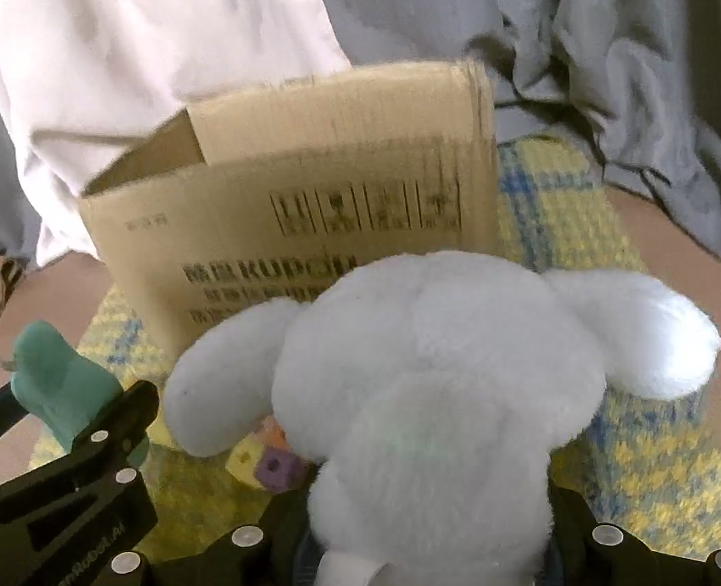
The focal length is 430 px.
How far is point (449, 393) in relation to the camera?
73mm

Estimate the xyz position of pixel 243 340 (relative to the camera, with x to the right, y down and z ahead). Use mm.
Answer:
(-33, 12, 116)

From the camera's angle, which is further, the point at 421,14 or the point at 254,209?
the point at 421,14

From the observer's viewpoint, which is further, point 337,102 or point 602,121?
point 602,121

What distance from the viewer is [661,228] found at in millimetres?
326

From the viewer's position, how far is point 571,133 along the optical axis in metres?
0.45

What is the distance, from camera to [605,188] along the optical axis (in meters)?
0.39

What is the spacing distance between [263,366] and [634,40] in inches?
18.57

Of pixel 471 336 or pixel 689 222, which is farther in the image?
pixel 689 222

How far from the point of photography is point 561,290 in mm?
96

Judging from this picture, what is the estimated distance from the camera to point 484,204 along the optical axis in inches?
6.66

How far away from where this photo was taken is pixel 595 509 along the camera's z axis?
167 millimetres

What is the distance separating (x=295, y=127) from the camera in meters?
0.31

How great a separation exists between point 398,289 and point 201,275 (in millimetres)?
166

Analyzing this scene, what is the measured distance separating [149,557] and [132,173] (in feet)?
0.80

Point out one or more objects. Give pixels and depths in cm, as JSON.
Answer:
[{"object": "teal plush", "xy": [58, 381], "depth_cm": 13.3}, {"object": "box", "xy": [308, 213], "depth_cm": 18.6}, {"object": "white long-eared plush dog", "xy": [433, 394], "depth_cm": 7.3}]

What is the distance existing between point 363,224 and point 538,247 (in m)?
0.20

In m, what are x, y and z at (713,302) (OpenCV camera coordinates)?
(0.273, -0.001, 0.251)
